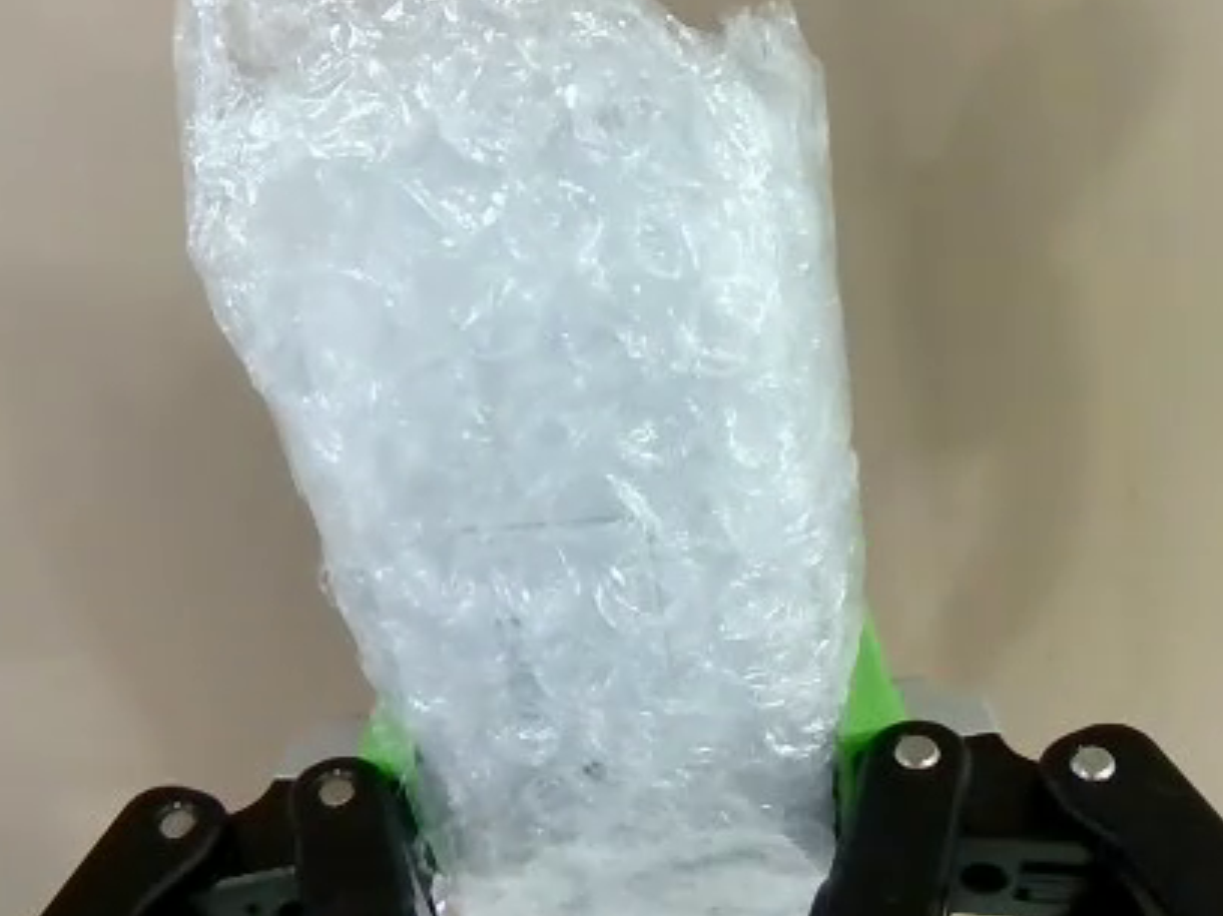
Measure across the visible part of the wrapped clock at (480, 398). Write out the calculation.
True size ≈ 5.9 cm
Endpoints: (272, 416), (844, 369)
Size in the image = √((844 − 272)² + (416 − 369)²) = 574 px
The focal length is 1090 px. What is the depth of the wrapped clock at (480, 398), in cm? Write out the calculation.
Distance from the camera = focal length × true size ÷ size in the image = 1090 × 5.9 ÷ 574 = 11.2 cm
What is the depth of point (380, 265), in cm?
10.4
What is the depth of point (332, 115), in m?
0.101
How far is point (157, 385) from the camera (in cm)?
18.3
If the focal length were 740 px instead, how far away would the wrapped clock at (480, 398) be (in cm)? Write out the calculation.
Distance from the camera = focal length × true size ÷ size in the image = 740 × 5.9 ÷ 574 = 7.6 cm
